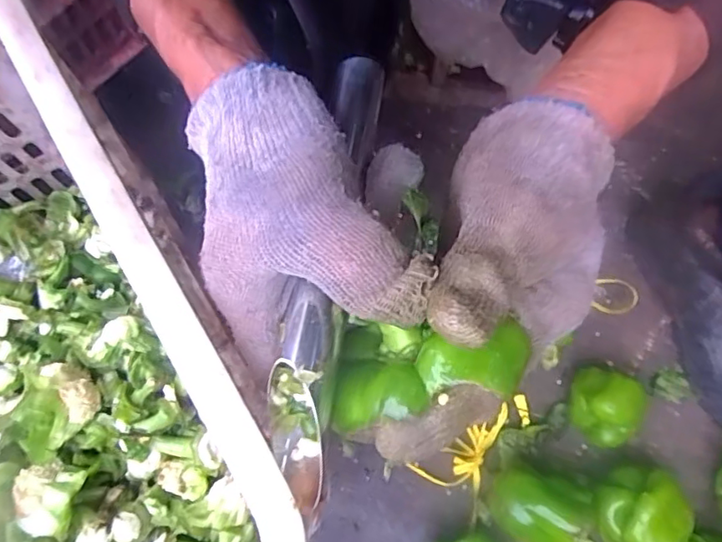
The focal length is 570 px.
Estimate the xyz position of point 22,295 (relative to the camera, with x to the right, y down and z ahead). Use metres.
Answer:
(-0.247, 0.018, 0.416)

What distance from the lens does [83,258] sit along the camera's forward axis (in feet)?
1.47

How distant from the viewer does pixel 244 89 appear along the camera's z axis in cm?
22.7

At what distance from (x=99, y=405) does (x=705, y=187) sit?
1.853 feet

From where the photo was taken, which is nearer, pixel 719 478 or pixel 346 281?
pixel 346 281

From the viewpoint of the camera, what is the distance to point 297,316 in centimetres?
22.1

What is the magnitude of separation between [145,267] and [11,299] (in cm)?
25.1

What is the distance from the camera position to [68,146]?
231 millimetres

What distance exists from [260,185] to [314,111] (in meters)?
0.04

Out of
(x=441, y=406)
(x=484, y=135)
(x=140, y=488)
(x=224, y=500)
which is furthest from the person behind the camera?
(x=140, y=488)

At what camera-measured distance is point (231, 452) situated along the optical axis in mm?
199

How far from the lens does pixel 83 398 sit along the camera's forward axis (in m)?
0.37

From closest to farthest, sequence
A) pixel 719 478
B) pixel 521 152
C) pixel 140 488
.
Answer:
pixel 521 152 < pixel 140 488 < pixel 719 478

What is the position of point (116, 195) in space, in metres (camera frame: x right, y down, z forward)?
(-0.096, -0.030, 0.223)

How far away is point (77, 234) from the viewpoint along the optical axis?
17.88 inches

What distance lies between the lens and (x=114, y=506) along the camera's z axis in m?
0.39

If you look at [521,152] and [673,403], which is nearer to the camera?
[521,152]

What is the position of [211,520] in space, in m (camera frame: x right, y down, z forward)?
(-0.092, 0.154, 0.351)

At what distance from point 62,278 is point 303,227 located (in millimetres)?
318

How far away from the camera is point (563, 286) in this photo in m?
0.22

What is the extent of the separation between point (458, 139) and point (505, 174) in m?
0.51

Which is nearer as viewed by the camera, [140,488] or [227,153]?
[227,153]

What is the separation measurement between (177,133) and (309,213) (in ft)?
1.92
